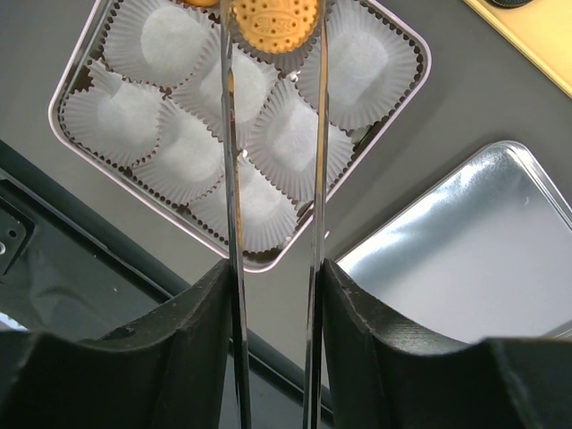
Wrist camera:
Distance of pixel [243, 19] from the lens? Reply in plain English.
I'd estimate 224 mm.

Distance of pixel [508, 222] from the lens? Reply in plain English.
I'd estimate 275 mm.

Distance of pixel [448, 79] from the lens? Reply in plain English.
I'd estimate 248 mm.

